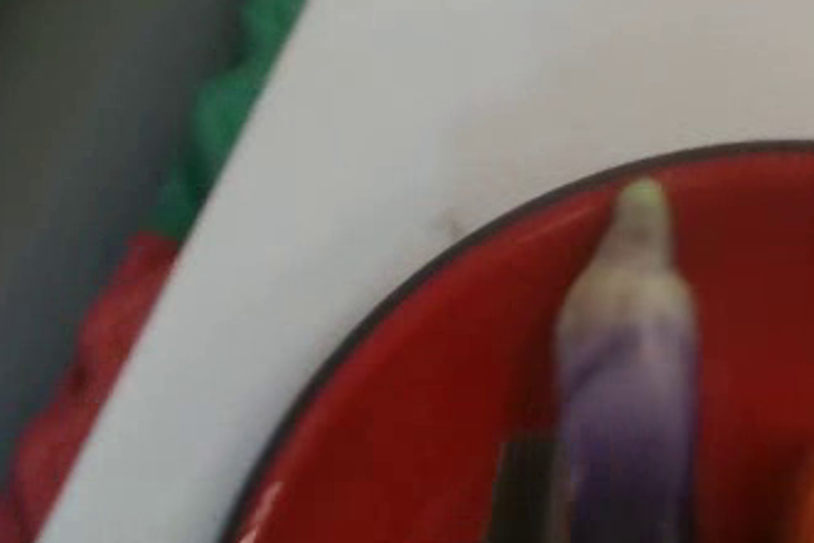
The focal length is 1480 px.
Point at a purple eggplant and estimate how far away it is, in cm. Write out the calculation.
Position in the image: (628, 323)
Opposite edges: (562, 405), (695, 408)
Size in pixels = sqrt((695 - 562)^2 + (408 - 405)^2) = 133 px
Physical size ≈ 2.7 cm
Distance from the camera = focal length * physical size / size in pixels = 1480 * 2.7 / 133 = 30.0 cm
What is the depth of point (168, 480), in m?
0.334
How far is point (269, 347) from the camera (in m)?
0.345
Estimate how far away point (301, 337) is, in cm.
34.6
